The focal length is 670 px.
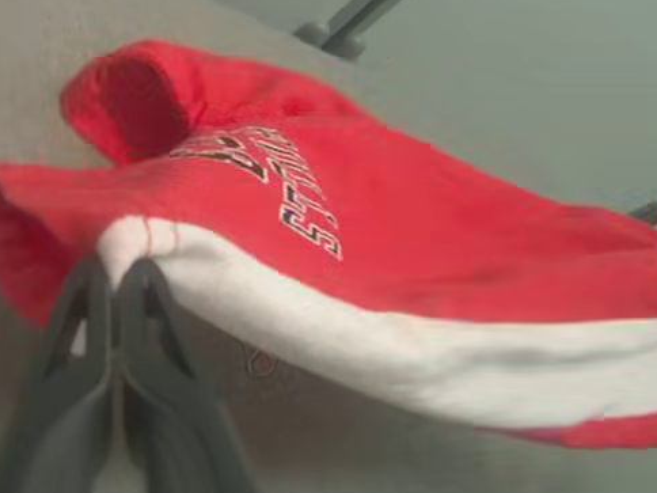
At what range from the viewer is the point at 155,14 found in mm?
406

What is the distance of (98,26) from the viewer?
0.351m

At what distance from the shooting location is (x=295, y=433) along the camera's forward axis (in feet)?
1.031

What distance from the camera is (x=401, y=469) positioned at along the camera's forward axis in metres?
0.367

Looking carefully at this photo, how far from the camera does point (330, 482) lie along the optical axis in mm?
318
